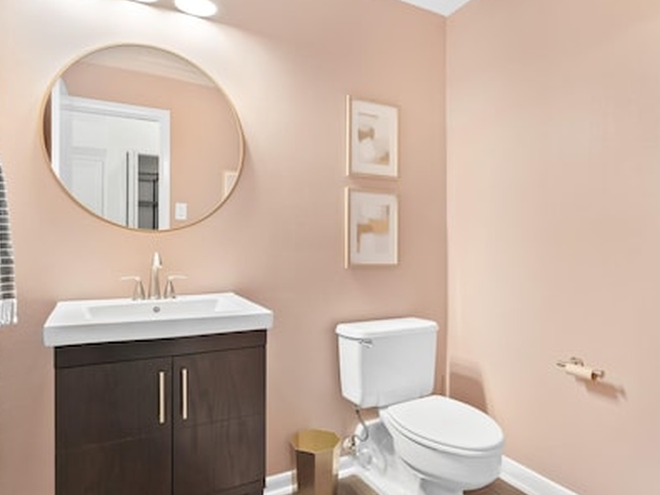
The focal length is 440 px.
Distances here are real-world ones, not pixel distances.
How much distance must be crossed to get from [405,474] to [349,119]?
1.68 m

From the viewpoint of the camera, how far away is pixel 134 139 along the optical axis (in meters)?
1.77

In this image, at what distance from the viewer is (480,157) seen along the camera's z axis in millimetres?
2266

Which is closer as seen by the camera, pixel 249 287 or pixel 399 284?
pixel 249 287

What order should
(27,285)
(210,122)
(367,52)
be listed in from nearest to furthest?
(27,285)
(210,122)
(367,52)

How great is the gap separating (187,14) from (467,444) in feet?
6.65

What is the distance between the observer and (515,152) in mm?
2075

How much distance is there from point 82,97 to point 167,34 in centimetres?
43

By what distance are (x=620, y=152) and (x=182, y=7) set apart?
6.01 ft

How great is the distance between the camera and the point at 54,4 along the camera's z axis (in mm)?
1627

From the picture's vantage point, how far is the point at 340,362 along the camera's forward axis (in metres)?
2.10

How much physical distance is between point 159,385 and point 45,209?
2.69 feet

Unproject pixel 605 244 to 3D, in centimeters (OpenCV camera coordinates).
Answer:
(109, -1, 171)

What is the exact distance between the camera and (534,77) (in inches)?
78.7

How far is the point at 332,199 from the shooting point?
84.5 inches

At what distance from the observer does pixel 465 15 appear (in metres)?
2.36

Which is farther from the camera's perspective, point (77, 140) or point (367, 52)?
point (367, 52)

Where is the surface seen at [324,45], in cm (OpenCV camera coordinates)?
(-3, -98, 214)

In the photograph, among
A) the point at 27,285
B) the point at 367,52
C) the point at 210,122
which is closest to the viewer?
the point at 27,285

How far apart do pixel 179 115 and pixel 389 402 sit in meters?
1.56

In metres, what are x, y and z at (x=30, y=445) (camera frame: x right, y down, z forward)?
(-1.07, 0.71, 1.57)

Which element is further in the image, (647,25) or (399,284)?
(399,284)

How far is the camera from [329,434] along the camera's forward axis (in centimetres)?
202
